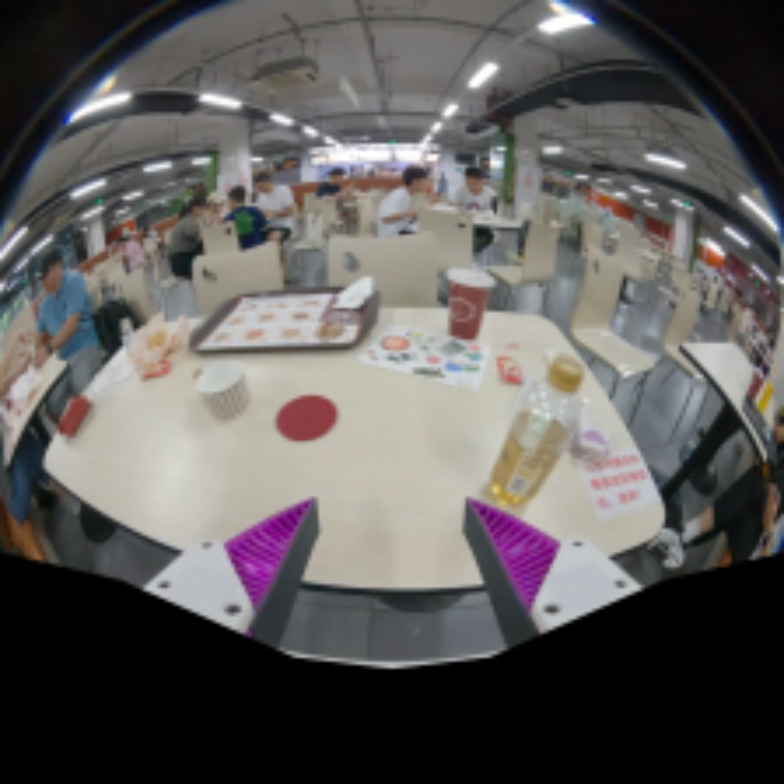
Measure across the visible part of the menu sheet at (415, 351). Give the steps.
Real span ≈ 20.6 cm
Edges: (376, 341), (485, 370)
Apparent span = √((485 − 376)² + (370 − 341)²) = 113 px
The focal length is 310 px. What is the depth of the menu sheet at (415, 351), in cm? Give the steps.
Distance = focal length × real span ÷ apparent span = 310 × 20.6 ÷ 113 = 56.5 cm
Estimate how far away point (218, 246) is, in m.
1.807
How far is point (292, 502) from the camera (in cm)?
31.1
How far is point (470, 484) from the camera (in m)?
0.333
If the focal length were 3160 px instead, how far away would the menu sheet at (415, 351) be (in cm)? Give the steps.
Distance = focal length × real span ÷ apparent span = 3160 × 20.6 ÷ 113 = 576.1 cm
